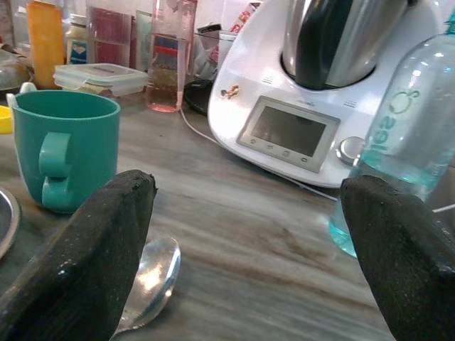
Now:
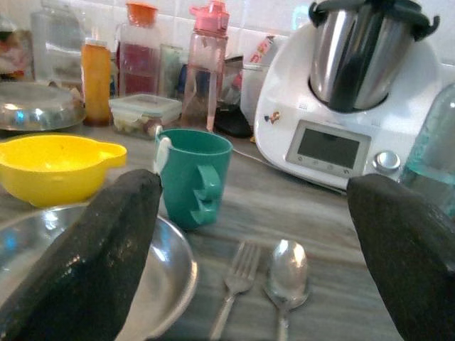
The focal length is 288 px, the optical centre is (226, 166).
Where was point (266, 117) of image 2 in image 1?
[223, 91]
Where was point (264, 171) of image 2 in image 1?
[215, 154]
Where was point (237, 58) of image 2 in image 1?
[214, 27]
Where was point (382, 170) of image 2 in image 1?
[345, 161]
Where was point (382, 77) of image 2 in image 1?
[364, 47]
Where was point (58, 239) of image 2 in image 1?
on the gripper
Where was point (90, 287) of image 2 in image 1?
on the gripper
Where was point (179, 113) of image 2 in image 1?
[143, 85]
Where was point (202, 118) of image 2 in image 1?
[169, 93]
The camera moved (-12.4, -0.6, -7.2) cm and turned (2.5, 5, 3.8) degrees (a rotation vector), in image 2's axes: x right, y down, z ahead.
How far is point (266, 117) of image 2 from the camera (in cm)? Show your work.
In image 1: (223, 91)
Lens distortion: small
With the camera's turn undone = (223, 91) rotated by (-2.5, -5, -3.8) degrees = (193, 105)
Shift in x = 193 - 266 = -73 px
Pixels from centre = 193 - 226 = -33 px
Depth = (focal length * move right - pixels from centre * move ahead) / shift = (288 * (-12.4) - (-33) * (-7.2)) / (-73) = (-3571.2 - 237.6) / (-73) = -3808.8 / (-73) = 52.2 cm
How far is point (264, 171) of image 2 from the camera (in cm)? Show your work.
In image 1: (215, 154)
Lens distortion: small
With the camera's turn undone = (215, 154) rotated by (-2.5, -5, -3.8) degrees = (189, 168)
Shift in x = 189 - 264 = -75 px
Pixels from centre = 189 - 226 = -37 px
Depth = (focal length * move right - pixels from centre * move ahead) / shift = (288 * (-12.4) - (-37) * (-7.2)) / (-75) = (-3571.2 - 266.4) / (-75) = -3837.6 / (-75) = 51.2 cm
